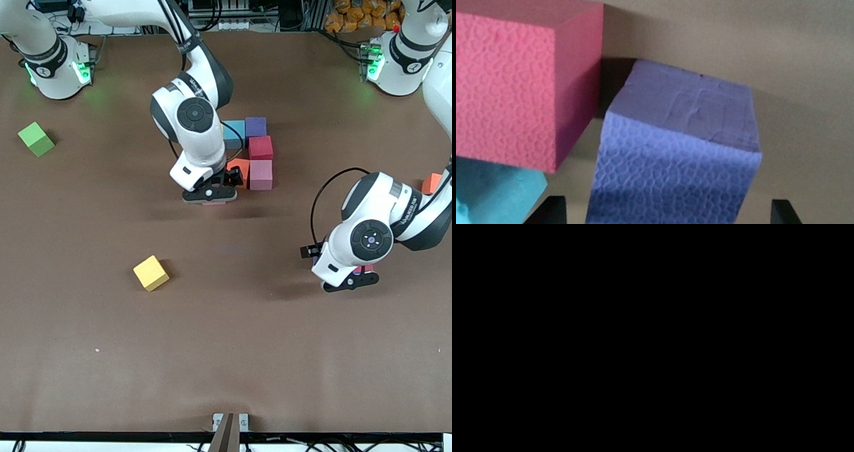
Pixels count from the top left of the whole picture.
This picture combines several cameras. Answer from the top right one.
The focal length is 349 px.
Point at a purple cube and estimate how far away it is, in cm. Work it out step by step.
Position in the image: (675, 158)
Edge pixels: (601, 142), (751, 181)
Size in pixels = sqrt((751 - 601)^2 + (181 - 142)^2) = 155 px
True size: about 5.8 cm
Depth = focal length * true size / size in pixels = 349 * 5.8 / 155 = 13.1 cm
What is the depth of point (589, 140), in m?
0.20
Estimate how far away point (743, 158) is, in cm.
12.7
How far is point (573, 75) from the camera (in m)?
0.14
